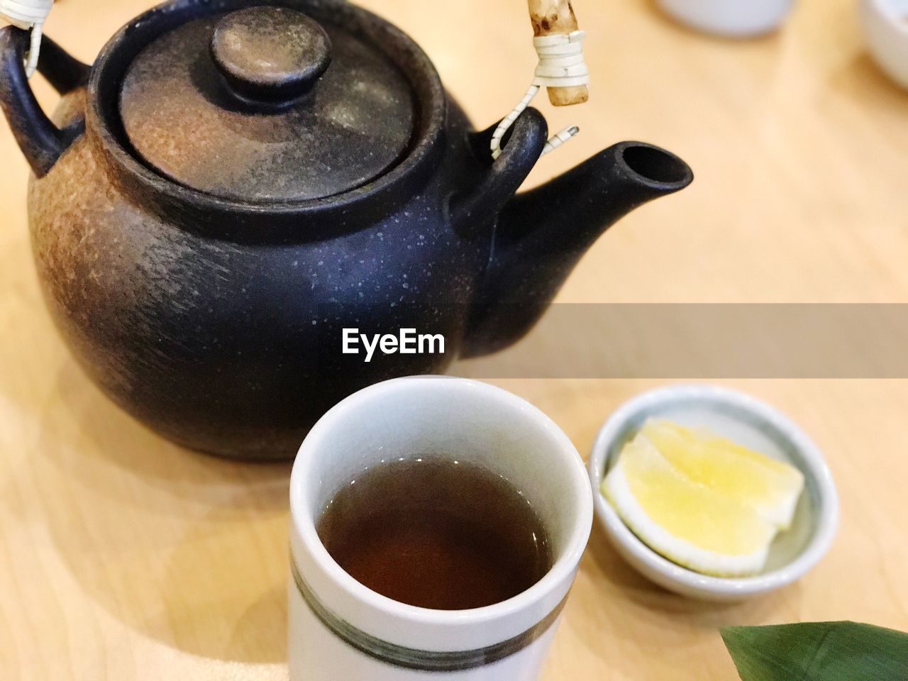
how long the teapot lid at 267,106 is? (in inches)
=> I'd say 3.3 inches.
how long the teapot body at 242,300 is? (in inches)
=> I'd say 4.7 inches.
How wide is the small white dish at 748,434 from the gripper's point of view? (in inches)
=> The small white dish at 748,434: about 3.3 inches.
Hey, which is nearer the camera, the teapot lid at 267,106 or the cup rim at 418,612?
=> The cup rim, by the look of it.
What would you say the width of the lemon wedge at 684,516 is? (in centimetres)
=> I'd put it at 2.5 centimetres.
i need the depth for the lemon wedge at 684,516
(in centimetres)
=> Its depth is about 42.3 centimetres.
